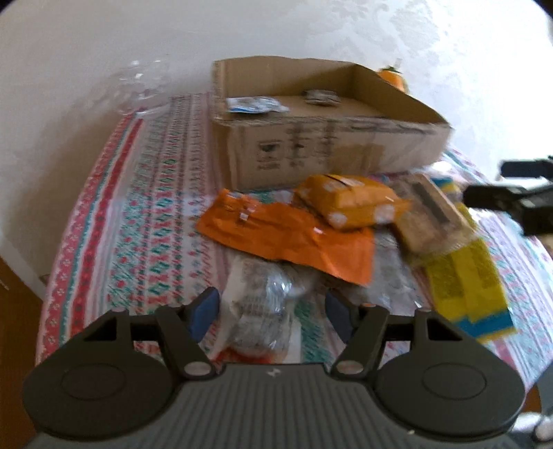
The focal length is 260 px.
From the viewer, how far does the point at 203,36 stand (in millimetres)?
334

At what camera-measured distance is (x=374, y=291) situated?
0.500ft

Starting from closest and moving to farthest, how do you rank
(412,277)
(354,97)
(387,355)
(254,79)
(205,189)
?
(387,355) → (412,277) → (205,189) → (254,79) → (354,97)

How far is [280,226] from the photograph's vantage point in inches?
7.11

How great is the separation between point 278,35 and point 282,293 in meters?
0.44

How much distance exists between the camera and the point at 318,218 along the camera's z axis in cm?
18.1

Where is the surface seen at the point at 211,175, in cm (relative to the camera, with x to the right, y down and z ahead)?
(-6.3, -5.7, 25.0)

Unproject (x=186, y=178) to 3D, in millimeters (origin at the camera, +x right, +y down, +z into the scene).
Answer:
(-88, -54, 246)

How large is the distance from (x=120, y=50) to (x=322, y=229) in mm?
452

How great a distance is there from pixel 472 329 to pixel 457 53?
68.7 centimetres

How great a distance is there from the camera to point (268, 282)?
157mm

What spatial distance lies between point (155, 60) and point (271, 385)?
445mm

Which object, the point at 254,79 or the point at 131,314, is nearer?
the point at 131,314

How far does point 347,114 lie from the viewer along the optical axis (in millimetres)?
332

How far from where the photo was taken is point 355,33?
374 millimetres

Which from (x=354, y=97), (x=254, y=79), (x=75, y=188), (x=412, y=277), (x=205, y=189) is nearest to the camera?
(x=412, y=277)

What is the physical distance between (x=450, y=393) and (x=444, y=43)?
2.342 feet

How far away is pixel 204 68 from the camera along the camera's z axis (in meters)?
0.38

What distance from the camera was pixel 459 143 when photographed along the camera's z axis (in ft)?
2.12

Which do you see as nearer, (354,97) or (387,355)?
(387,355)

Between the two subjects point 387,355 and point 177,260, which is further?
point 177,260

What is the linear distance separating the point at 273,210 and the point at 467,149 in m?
0.87

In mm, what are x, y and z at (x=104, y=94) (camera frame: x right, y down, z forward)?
(-313, -255, 351)
